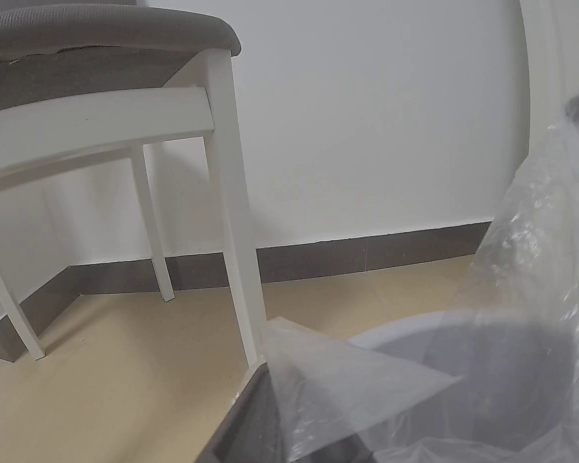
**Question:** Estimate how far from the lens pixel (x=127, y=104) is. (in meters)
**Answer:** 0.154

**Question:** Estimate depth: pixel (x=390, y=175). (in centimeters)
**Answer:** 57.1

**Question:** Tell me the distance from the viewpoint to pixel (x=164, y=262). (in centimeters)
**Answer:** 55.9

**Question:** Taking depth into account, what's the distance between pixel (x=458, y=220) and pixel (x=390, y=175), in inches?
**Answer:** 9.8

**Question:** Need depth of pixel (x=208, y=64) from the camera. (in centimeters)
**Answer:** 18.4

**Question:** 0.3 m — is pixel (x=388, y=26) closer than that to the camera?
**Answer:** No

